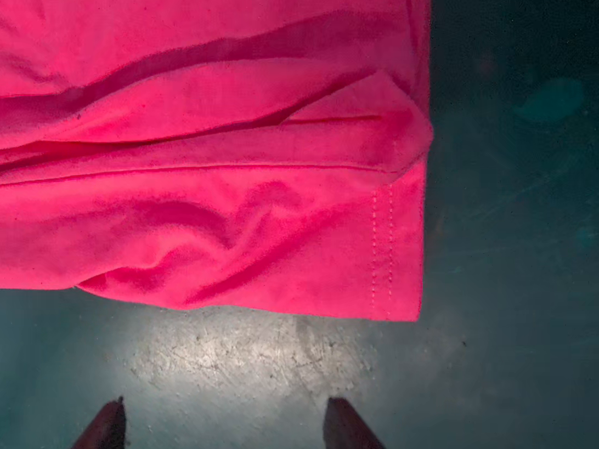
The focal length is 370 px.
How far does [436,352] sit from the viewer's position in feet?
0.643

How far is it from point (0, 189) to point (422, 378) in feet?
0.784

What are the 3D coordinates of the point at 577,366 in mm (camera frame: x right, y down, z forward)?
(116, 58, 193)

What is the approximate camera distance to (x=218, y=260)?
0.167 metres

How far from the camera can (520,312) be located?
0.189m

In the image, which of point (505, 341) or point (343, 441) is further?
point (505, 341)

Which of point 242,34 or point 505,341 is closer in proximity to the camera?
point 242,34

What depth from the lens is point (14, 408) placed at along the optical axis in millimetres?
227

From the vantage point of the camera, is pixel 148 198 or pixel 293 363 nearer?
pixel 148 198

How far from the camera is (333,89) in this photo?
153mm

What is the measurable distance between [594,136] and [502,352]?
0.092 m

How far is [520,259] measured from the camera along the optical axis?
0.183 m

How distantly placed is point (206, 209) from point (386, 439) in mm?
147

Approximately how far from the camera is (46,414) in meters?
0.225

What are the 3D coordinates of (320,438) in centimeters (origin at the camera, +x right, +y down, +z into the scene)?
(0.9, 11.0, 21.2)

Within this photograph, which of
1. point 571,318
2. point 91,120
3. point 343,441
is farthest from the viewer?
point 571,318

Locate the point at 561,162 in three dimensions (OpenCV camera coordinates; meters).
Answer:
(0.099, -0.023, 0.173)

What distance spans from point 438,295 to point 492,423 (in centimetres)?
6.6

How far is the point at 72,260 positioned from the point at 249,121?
11.4 centimetres

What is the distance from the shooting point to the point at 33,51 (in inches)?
6.55

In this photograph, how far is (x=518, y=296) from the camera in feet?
0.614

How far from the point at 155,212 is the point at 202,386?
0.104 m

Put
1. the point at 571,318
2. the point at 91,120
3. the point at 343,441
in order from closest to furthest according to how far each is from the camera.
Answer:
the point at 343,441, the point at 91,120, the point at 571,318
